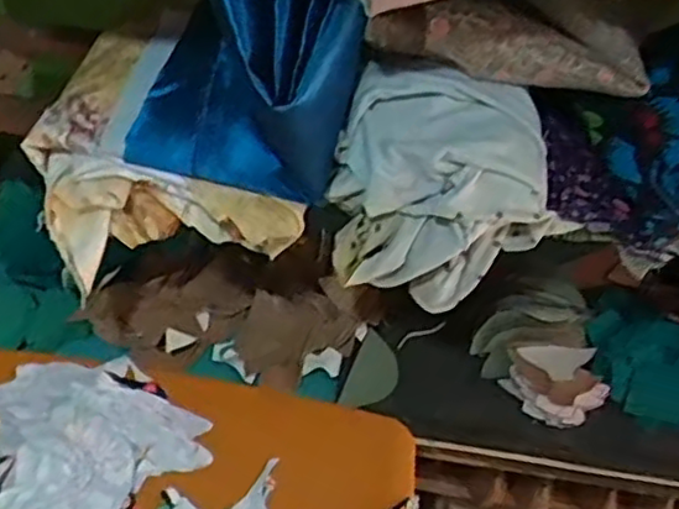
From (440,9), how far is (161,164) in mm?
267

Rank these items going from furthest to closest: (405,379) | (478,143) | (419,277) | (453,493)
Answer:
(453,493)
(405,379)
(419,277)
(478,143)

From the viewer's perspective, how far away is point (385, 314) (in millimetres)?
900

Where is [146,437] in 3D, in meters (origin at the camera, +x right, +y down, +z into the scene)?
(-0.169, 0.161, 0.698)

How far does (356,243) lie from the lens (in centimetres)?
71.9

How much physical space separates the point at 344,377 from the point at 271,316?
0.11m

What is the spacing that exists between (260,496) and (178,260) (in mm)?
393

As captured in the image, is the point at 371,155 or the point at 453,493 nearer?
the point at 371,155

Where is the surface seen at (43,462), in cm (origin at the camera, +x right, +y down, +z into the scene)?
(-25.0, 17.6, 67.4)

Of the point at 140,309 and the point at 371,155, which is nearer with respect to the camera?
the point at 371,155

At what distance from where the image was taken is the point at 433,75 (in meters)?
0.68

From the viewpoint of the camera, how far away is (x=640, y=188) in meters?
0.66

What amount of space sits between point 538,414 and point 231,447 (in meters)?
0.32

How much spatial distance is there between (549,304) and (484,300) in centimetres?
7.4

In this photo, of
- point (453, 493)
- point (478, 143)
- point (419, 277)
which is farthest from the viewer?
point (453, 493)

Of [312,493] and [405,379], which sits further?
[405,379]

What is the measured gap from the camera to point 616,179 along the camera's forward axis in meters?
0.67

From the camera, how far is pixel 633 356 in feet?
2.83

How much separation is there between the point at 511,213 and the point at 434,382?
10.80 inches

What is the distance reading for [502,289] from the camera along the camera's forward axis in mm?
889

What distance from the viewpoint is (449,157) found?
647 mm

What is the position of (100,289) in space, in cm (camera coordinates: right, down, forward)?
(-27.3, 4.0, 90.9)

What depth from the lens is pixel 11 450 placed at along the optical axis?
26.65 inches
